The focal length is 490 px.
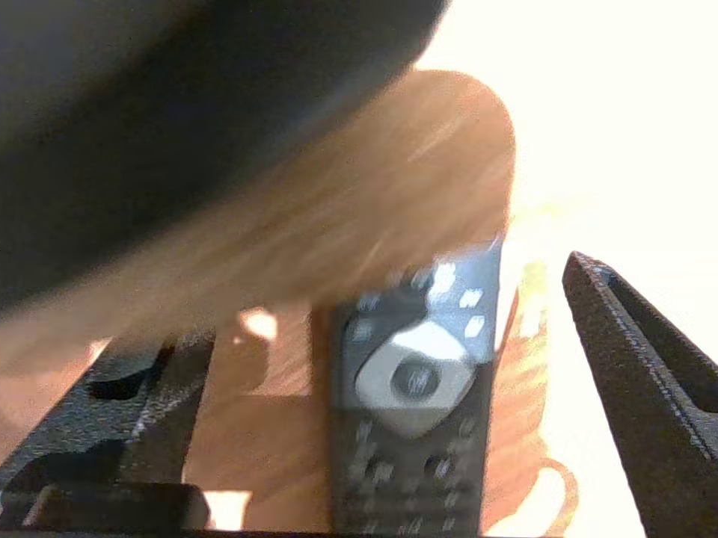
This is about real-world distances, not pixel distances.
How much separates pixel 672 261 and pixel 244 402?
138 mm

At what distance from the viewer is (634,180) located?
0.143m

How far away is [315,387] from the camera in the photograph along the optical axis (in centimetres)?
14.5

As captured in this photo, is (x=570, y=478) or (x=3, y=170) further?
(x=570, y=478)

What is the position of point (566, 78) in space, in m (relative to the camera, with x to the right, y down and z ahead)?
(0.057, -0.053, 0.134)

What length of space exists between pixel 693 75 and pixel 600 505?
5.53 inches

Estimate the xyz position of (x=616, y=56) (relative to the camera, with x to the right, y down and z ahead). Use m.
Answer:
(0.071, -0.059, 0.134)

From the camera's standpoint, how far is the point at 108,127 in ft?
0.366

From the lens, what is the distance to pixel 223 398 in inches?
5.76

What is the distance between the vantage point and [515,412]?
0.513ft

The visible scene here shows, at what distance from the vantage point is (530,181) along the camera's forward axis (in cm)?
13.9

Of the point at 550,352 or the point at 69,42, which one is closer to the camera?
the point at 69,42

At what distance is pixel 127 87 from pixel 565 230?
0.401 feet

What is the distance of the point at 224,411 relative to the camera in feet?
0.483

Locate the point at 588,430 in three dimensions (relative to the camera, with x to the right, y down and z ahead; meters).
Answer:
(0.076, 0.054, 0.160)

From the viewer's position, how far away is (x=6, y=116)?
0.109 m

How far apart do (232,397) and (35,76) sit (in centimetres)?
9.6

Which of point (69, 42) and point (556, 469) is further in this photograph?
point (556, 469)

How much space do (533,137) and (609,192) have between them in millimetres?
30

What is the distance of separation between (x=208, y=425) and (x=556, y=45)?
148 millimetres

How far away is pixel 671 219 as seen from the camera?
0.480 feet
